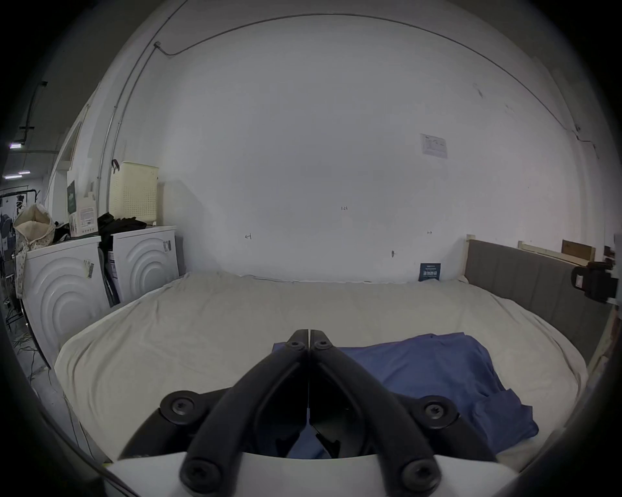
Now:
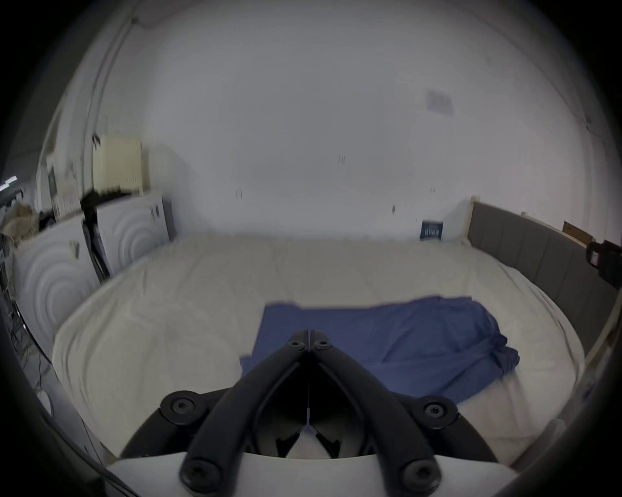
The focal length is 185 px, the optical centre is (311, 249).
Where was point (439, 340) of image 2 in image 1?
[431, 373]
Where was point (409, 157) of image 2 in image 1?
[406, 204]
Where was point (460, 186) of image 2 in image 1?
[456, 227]
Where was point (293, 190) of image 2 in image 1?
[299, 236]
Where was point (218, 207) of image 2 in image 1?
[228, 248]
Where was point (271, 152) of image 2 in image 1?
[279, 201]
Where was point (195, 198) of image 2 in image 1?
[206, 237]
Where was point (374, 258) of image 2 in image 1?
[374, 301]
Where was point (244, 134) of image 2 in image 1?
[255, 181]
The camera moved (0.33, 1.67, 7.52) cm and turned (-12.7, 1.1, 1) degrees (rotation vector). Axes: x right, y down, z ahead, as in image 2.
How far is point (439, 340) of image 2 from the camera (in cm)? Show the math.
Same point in image 1: (431, 373)
Lens distortion: too large to triangulate
Estimated depth ~ 34.0 cm
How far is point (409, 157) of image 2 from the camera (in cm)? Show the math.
Same point in image 1: (406, 204)
Lens distortion: too large to triangulate
Estimated depth ~ 93.5 cm
